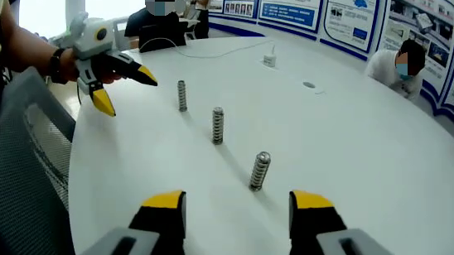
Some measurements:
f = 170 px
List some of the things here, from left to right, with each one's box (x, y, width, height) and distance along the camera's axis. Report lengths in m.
- gray mesh chair: [113, 17, 18, 34], 1.086 m
- metal spring: [177, 80, 10, 32], 0.291 m
- metal spring: [212, 107, 12, 38], 0.226 m
- metal spring: [249, 152, 22, 39], 0.164 m
- white charger: [263, 45, 14, 23], 0.566 m

